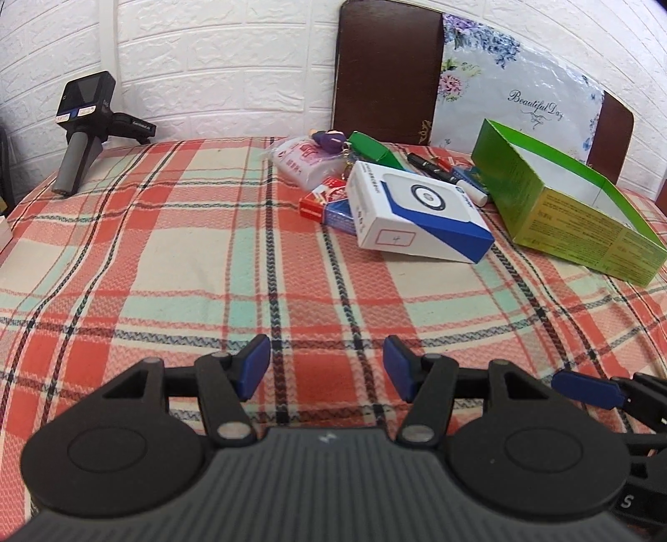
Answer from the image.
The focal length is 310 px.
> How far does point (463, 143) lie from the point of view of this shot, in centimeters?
It's 50.7 centimeters away.
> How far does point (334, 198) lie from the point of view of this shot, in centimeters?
It's 28.5 centimeters away.
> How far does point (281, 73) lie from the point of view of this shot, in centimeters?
It's 42.1 centimeters away.
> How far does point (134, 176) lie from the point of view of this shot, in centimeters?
It's 33.2 centimeters away.
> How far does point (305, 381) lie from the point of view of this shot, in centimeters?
It's 16.5 centimeters away.
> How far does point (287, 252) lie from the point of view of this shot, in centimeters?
It's 24.7 centimeters away.
